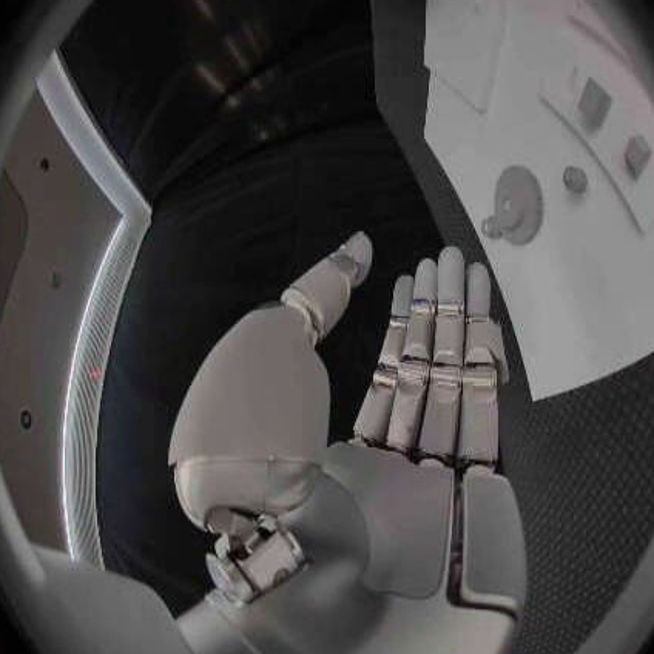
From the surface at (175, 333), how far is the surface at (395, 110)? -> 43.8 inches.
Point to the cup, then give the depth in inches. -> I can't see the cup here.
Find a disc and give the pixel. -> (519, 205)
